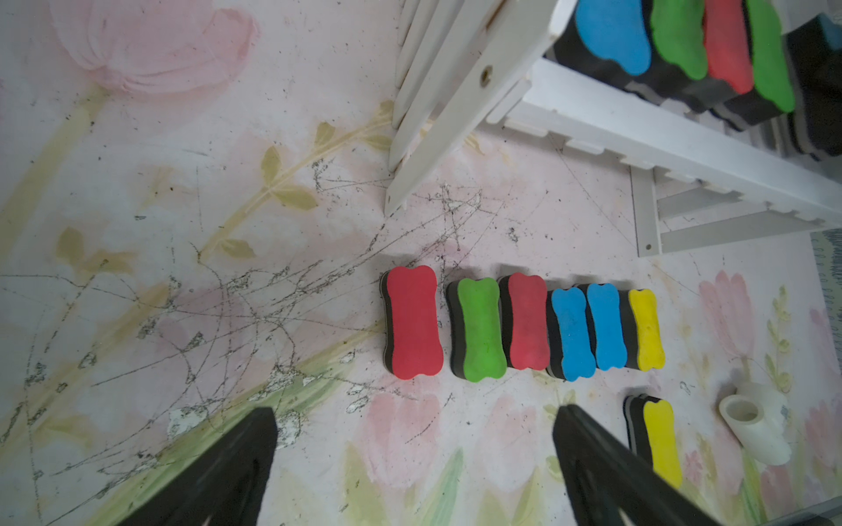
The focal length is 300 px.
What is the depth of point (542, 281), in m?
0.251
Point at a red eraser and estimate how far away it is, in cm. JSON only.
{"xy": [413, 321], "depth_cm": 20.4}
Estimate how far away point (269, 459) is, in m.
0.093
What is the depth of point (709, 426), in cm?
31.8
